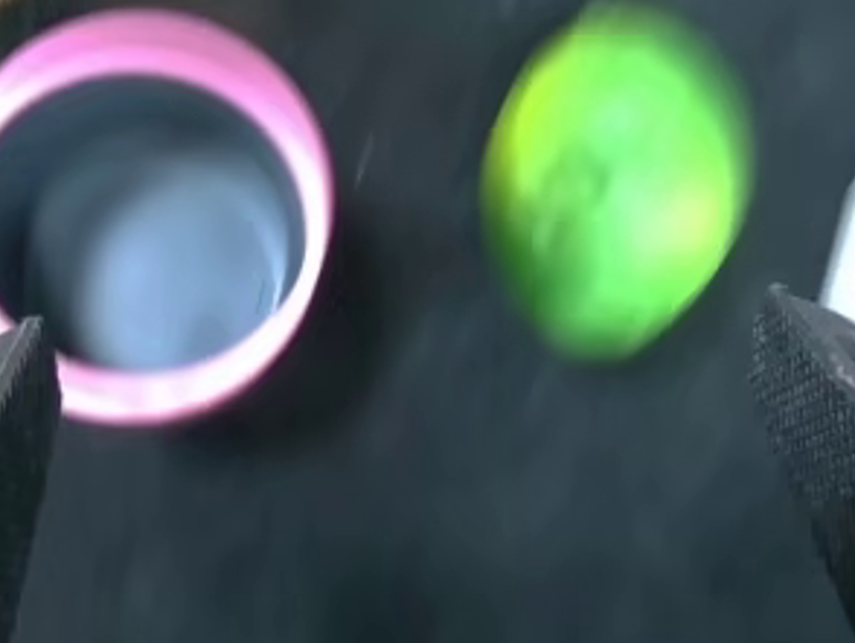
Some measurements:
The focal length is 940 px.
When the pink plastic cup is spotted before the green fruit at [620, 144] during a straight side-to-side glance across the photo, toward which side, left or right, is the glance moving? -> Right
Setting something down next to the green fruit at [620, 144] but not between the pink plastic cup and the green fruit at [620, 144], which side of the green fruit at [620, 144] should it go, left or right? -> Right
